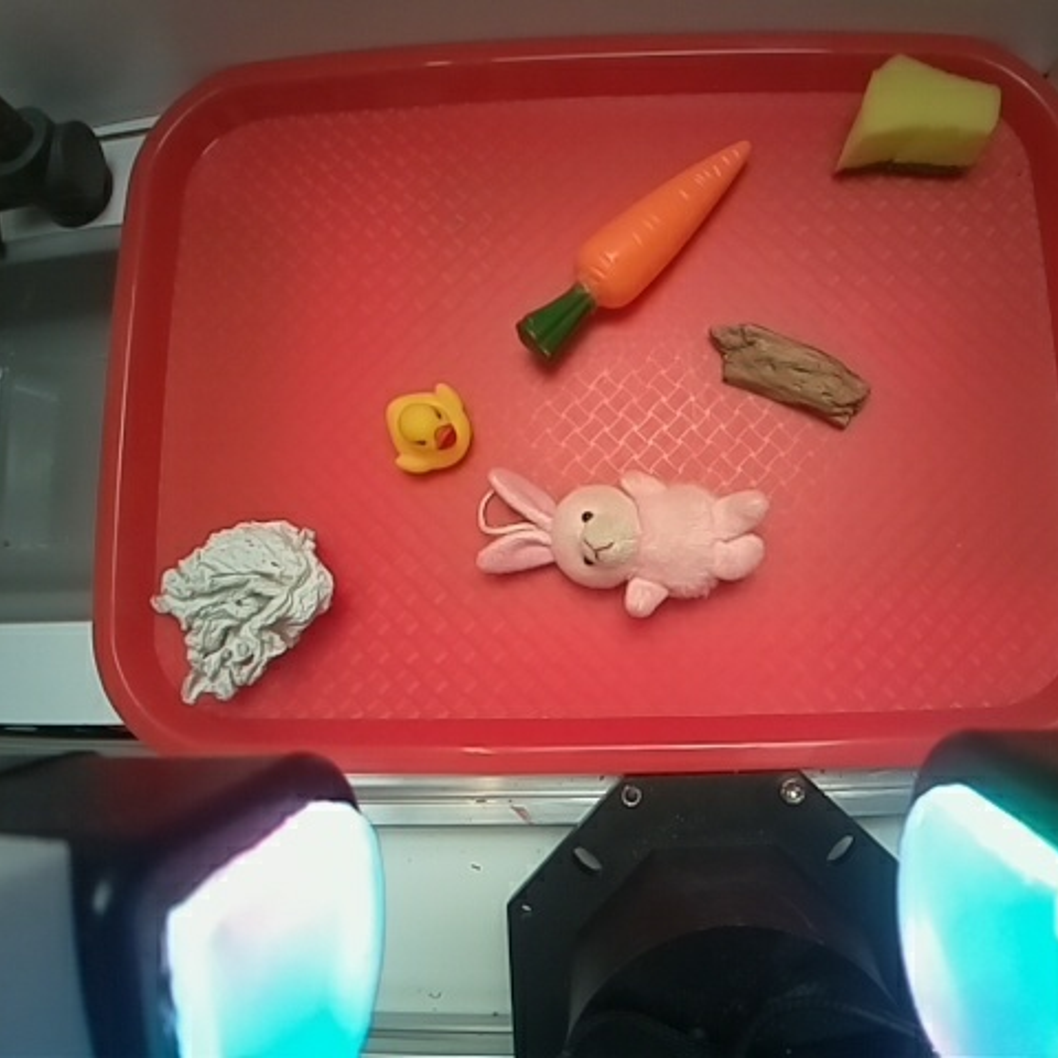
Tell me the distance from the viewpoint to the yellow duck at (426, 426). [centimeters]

about 27.6 cm

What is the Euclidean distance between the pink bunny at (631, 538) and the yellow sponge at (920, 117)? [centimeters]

about 20.7 cm

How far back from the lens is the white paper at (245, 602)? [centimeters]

about 27.7 cm

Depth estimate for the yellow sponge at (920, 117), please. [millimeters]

about 281 mm

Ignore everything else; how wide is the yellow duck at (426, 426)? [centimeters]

about 3.0 cm

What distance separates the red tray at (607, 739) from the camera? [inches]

about 10.9 in

